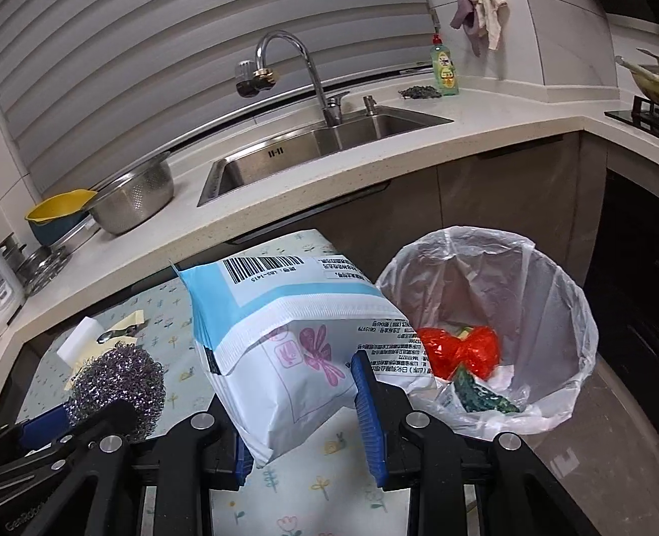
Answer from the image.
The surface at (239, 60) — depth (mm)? About 826 millimetres.
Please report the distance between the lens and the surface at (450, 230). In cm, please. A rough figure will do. About 36 centimetres.
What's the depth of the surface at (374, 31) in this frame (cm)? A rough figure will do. About 87 centimetres.
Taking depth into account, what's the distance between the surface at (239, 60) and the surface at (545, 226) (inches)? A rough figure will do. About 41 inches.
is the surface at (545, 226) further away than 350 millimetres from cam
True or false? True.
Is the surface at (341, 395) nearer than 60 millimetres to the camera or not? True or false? False.
